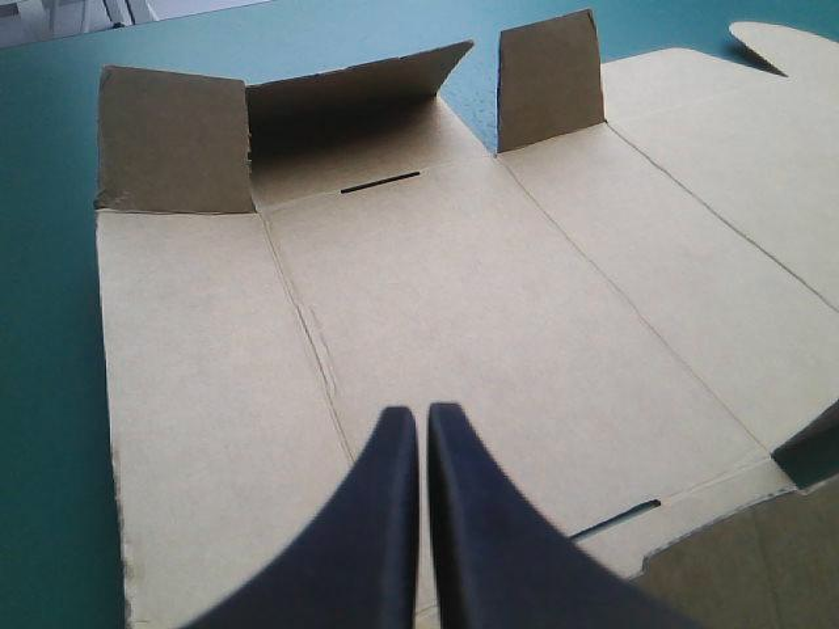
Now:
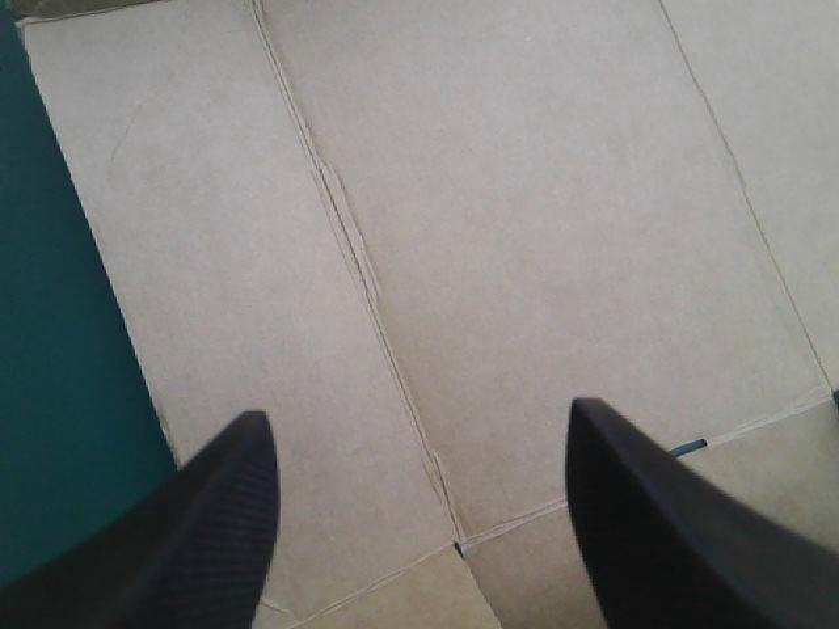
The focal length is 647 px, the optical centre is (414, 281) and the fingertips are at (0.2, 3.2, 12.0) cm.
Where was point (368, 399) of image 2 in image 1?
[317, 467]
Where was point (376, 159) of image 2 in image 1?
[343, 300]
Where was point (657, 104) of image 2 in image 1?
[558, 266]
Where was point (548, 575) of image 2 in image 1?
out of view
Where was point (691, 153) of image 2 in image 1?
[591, 292]
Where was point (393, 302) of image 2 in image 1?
[350, 392]
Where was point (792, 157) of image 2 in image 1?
[671, 294]
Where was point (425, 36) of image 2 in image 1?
[385, 235]
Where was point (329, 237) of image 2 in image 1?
[299, 349]
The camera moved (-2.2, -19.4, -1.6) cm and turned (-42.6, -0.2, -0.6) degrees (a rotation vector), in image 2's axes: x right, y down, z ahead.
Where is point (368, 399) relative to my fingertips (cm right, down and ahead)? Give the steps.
In image 1: (317, 467)
Lens distortion: small
Corrected for the turn = (317, 467) rotated by (42.6, 0.2, 0.6) degrees = (313, -44)
Parallax in y = -44 - 399 = -443 px
Pixels from centre = -44 - 281 = -325 px
Depth = (focal length * move down - pixels from centre * move ahead) / parallax = (647 * (-19.4) - (-325) * (-1.6)) / (-443) = (-12551.8 - 520) / (-443) = -13071.8 / (-443) = 29.5 cm
Right of the camera = (x - centre x) * depth / focal length = (368 - 414) * 29.5 / 647 = -2.1 cm
Down from the camera = (y - centre y) * depth / focal length = (399 - 281) * 29.5 / 647 = 5.4 cm
From the fingertips = (right, down, depth) - fingertips = (-2.1, 5.4, 29.5) - (0.2, 3.2, 12.0) = (-2.3, 2.2, 17.5) cm
Between the fingers? no
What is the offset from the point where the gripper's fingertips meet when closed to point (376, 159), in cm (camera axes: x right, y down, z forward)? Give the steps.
In image 1: (343, 300)
Lens distortion: small
Corrected for the turn = (343, 300) rotated by (42.6, 0.2, 0.6) degrees = (326, -281)
Parallax in y = -281 - 159 = -440 px
Pixels from centre = -281 - 281 = -562 px
Depth = (focal length * move down - pixels from centre * move ahead) / parallax = (647 * (-19.4) - (-562) * (-1.6)) / (-440) = (-12551.8 - 899.2) / (-440) = -13451 / (-440) = 30.6 cm
Right of the camera = (x - centre x) * depth / focal length = (376 - 414) * 30.6 / 647 = -1.8 cm
Down from the camera = (y - centre y) * depth / focal length = (159 - 281) * 30.6 / 647 = -5.8 cm
From the fingertips = (right, down, depth) - fingertips = (-1.8, -5.8, 30.6) - (0.2, 3.2, 12.0) = (-2.0, -9.0, 18.6) cm
Between the fingers? no
